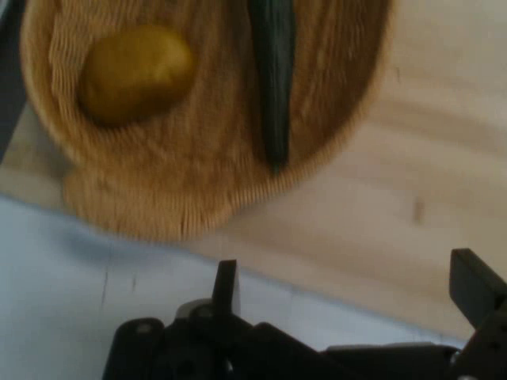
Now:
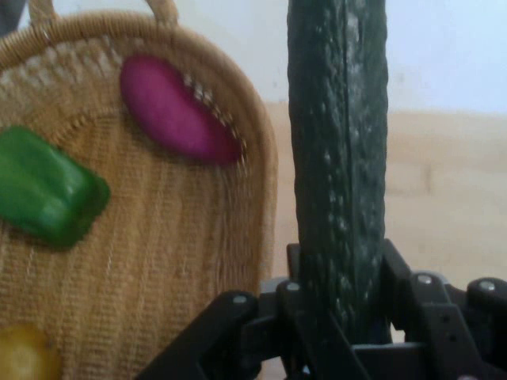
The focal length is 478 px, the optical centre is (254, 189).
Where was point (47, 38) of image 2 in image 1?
out of view
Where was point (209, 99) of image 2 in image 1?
out of view
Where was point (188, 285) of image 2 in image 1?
[305, 34]
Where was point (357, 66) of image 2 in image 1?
out of view
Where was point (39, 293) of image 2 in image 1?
[174, 22]
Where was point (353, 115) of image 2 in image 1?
out of view
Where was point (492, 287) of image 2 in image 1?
out of view
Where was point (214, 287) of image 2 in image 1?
[327, 38]
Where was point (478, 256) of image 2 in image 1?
out of view
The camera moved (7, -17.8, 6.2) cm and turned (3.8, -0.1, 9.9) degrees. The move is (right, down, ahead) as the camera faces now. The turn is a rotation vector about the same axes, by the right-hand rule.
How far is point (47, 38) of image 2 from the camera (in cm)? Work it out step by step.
In image 1: out of view, so can't triangulate
Estimated depth: about 35.5 cm
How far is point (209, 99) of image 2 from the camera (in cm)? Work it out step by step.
In image 1: out of view, so can't triangulate
Estimated depth: about 35.9 cm
